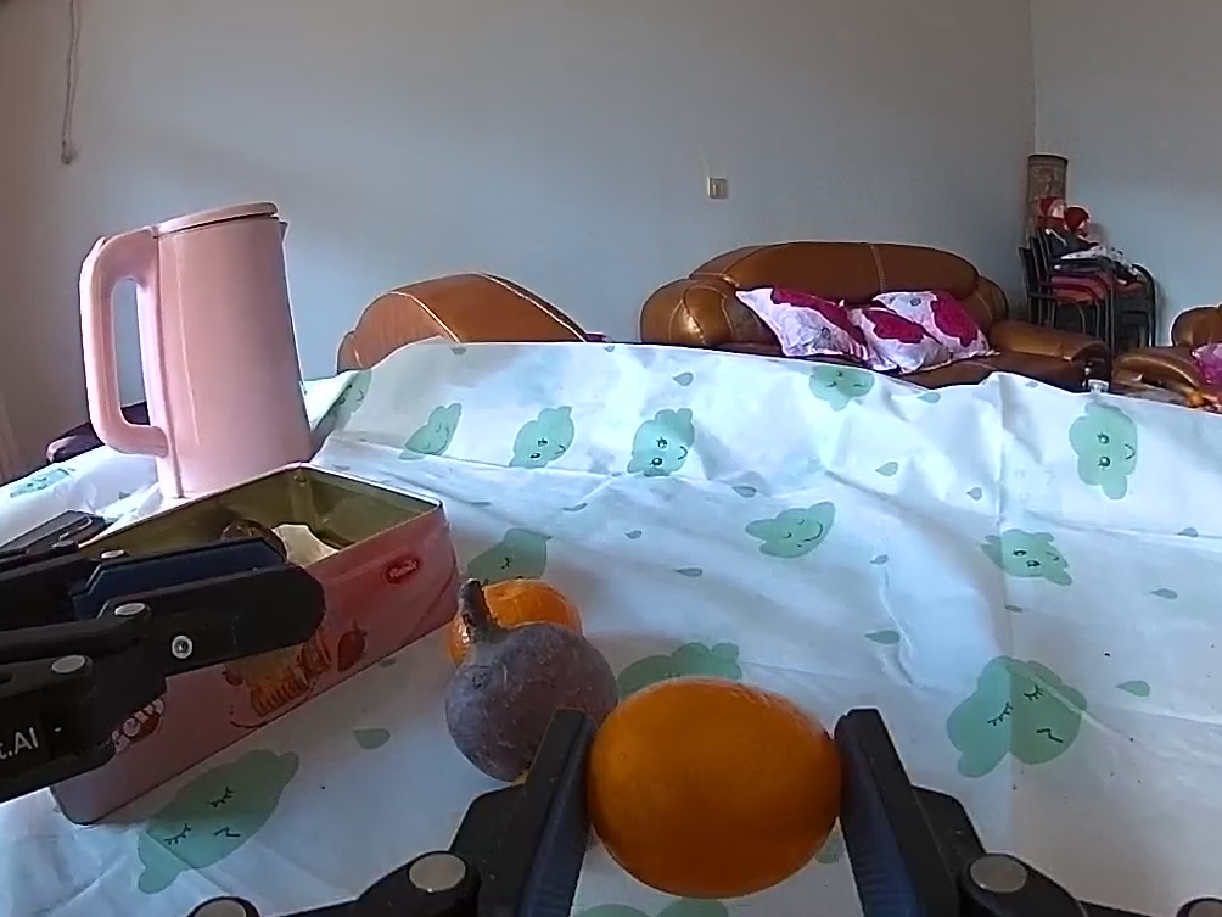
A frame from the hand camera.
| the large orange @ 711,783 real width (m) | 0.04 |
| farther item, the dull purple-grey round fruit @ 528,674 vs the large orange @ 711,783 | dull purple-grey round fruit |
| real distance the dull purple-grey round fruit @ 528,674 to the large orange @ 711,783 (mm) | 109 |
